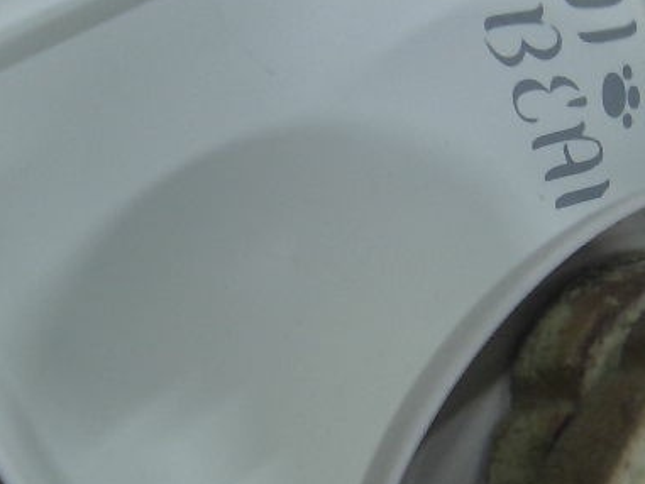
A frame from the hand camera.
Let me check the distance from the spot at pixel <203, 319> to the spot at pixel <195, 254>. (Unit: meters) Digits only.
0.016
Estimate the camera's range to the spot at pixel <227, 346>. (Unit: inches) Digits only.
7.9
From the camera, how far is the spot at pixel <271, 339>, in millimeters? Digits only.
207
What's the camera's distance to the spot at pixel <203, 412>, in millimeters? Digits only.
196
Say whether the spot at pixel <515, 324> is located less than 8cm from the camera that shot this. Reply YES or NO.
NO.
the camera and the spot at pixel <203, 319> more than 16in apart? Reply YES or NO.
NO.
